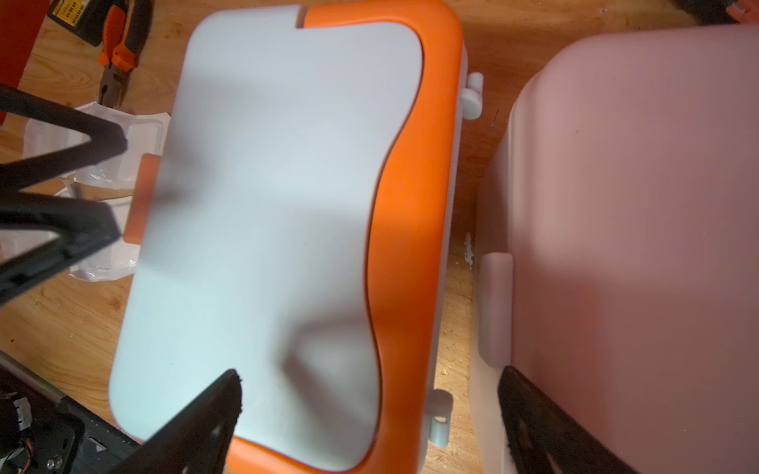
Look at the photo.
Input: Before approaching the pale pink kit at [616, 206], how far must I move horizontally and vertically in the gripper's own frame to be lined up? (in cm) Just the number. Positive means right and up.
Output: 8.6, 5.3
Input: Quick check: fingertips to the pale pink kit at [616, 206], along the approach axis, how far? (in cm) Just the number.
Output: 2.6
